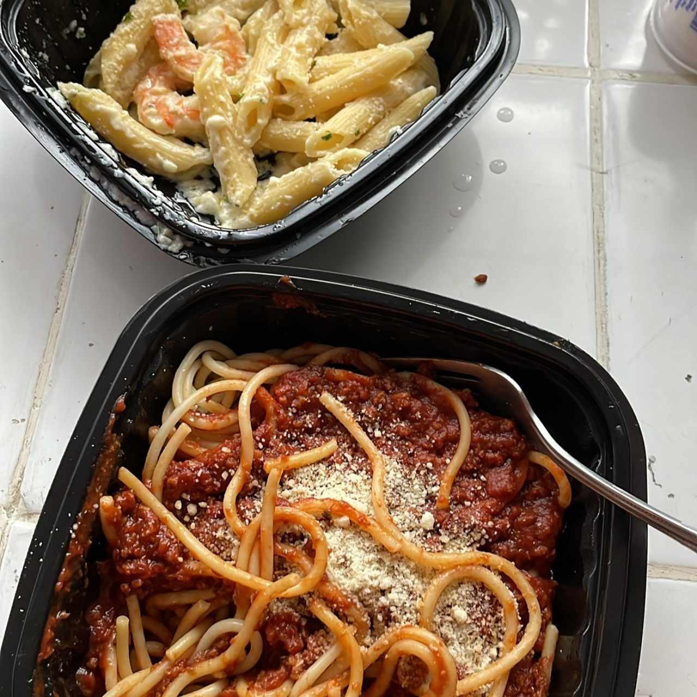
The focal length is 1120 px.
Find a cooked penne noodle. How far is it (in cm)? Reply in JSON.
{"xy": [134, 132], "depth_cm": 35.4}
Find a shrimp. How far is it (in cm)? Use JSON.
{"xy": [207, 39], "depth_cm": 37.8}
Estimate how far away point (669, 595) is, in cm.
34.3
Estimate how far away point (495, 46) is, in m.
0.353
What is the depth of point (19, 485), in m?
0.349
